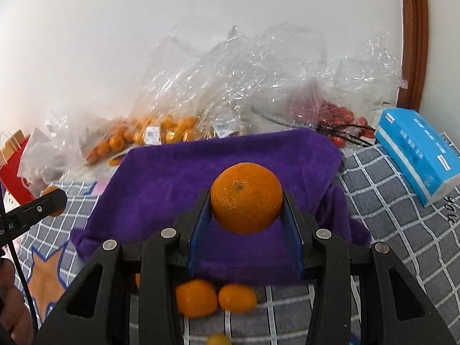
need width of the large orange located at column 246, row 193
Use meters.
0.038
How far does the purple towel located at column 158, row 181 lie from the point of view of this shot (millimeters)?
305
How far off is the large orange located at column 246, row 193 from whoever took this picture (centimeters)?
9.9
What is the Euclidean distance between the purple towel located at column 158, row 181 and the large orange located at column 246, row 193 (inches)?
10.0
